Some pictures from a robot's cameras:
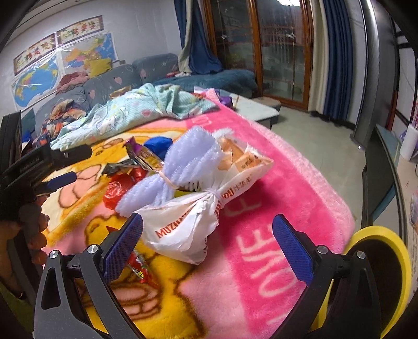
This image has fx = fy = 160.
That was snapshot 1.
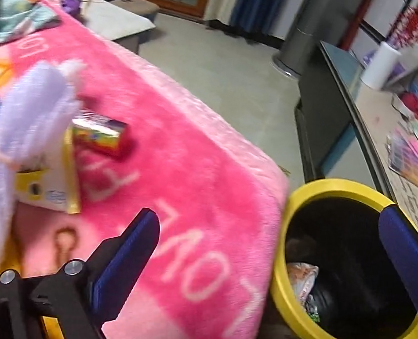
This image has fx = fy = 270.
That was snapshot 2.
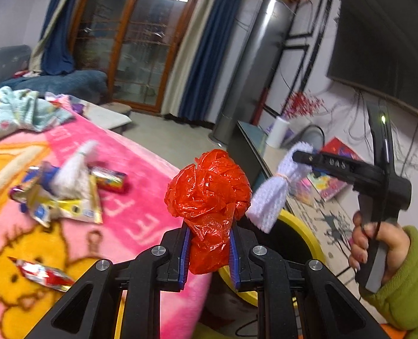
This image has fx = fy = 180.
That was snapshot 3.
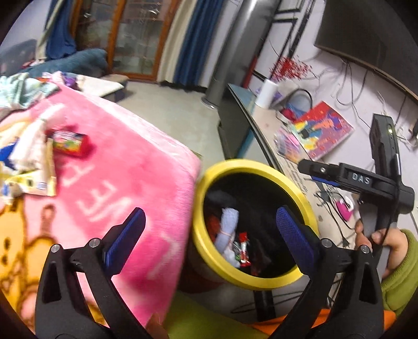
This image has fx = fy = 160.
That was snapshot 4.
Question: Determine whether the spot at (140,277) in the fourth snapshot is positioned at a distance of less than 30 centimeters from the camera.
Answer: Yes.

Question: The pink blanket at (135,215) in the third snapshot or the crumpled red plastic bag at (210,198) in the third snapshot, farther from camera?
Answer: The pink blanket is the farther one.

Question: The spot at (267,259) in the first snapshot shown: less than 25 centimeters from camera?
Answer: Yes.

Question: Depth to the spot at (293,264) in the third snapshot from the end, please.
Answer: About 48.5 centimeters.

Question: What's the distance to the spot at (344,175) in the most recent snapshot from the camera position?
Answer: Somewhere near 12.6 centimeters.

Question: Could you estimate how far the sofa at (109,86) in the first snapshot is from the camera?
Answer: That's 185.6 centimeters.

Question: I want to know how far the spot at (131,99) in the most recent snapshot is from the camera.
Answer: That's 143.9 centimeters.

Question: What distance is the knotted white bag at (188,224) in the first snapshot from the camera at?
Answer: Roughly 14.2 centimeters from the viewpoint.

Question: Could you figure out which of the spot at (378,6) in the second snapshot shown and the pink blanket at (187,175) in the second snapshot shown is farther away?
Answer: That's the spot at (378,6) in the second snapshot shown.

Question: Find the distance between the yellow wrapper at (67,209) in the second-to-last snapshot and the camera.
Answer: Roughly 18.0 centimeters from the viewpoint.

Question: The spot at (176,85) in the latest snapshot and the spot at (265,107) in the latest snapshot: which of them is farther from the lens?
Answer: It's the spot at (176,85) in the latest snapshot.

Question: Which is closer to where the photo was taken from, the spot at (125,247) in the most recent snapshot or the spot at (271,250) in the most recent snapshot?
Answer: The spot at (125,247) in the most recent snapshot is nearer.

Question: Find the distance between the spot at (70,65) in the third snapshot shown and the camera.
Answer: It's 152.4 centimeters away.

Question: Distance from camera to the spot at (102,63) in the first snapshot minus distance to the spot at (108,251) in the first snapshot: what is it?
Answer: The spot at (102,63) in the first snapshot sits 169.3 centimeters further back.

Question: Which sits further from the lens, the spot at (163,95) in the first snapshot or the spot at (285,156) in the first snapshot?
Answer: It would be the spot at (163,95) in the first snapshot.

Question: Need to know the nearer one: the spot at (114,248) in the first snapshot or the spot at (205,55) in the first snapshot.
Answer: It's the spot at (114,248) in the first snapshot.

